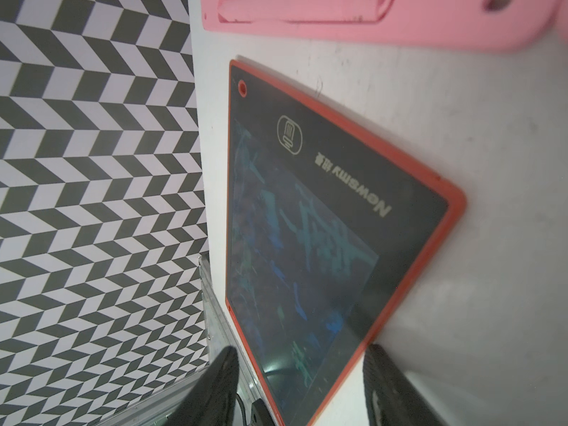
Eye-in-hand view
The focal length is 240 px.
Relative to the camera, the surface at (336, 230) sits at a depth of 9.4 cm.
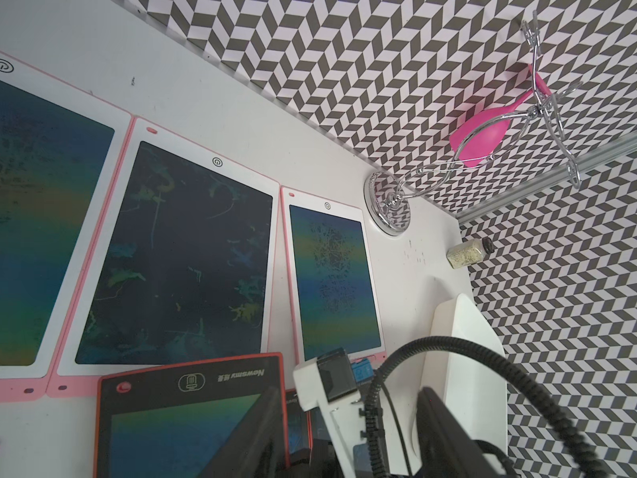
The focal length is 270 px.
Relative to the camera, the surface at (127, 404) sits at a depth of 23.6 cm.
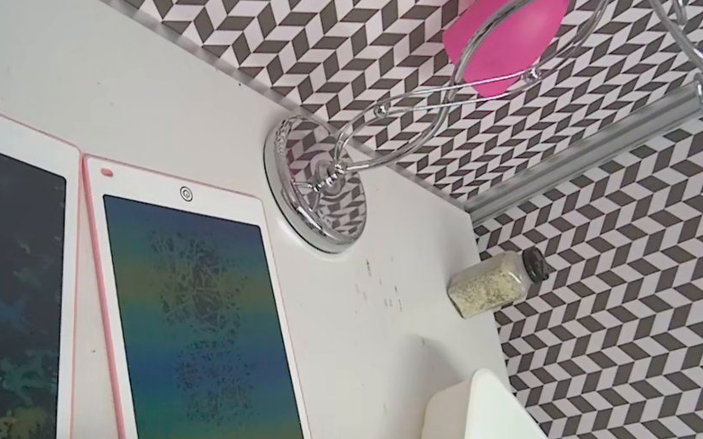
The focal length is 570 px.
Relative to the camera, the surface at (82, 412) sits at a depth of 33.4 cm.
